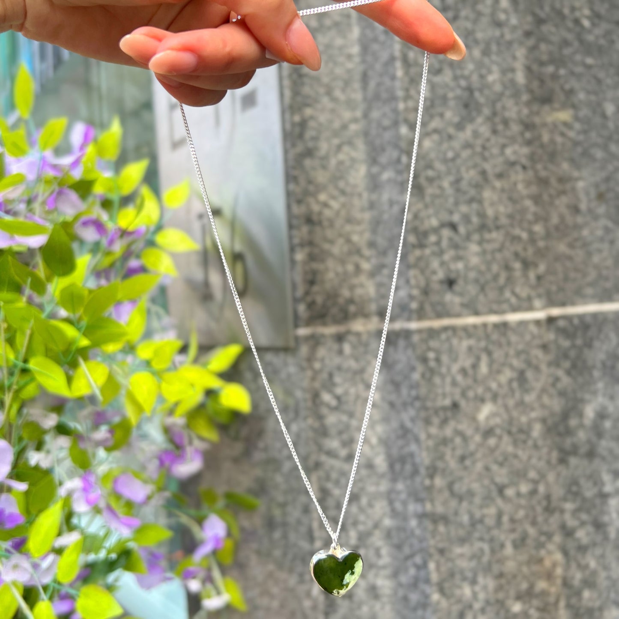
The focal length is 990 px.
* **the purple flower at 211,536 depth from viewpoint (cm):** 65
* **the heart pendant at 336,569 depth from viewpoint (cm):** 45
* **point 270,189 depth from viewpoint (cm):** 67
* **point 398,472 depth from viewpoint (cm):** 62
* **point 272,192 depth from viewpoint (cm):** 67
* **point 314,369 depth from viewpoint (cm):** 66
